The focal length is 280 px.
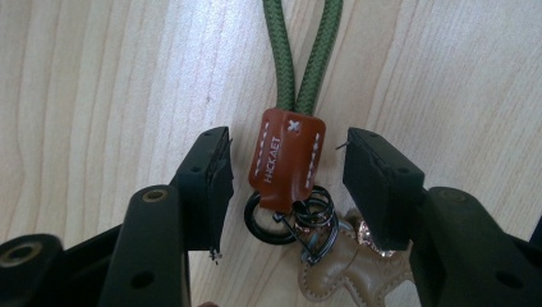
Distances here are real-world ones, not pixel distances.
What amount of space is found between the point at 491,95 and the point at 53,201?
194 millimetres

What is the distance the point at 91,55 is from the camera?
0.112 m

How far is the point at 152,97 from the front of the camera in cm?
11.5

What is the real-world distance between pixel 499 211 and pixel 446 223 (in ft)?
0.289

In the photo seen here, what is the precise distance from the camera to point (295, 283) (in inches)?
5.06

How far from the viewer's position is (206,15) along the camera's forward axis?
109 millimetres

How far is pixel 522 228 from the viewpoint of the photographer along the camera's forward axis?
0.408 ft

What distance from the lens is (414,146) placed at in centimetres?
11.8

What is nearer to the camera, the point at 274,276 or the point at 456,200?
the point at 456,200

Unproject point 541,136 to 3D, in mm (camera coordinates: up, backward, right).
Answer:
(7, -117, 115)

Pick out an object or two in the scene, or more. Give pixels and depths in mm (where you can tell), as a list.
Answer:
- tan leather charm (335, 269): 113 mm
- black ring (263, 221)

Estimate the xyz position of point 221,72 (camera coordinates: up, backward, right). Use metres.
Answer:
(0.033, -0.113, -0.020)

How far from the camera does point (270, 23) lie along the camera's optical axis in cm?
10.7

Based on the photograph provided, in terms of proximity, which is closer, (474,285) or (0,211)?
(474,285)

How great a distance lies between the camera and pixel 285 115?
0.104m

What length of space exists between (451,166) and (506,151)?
2.4 centimetres

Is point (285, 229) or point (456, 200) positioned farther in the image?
point (285, 229)
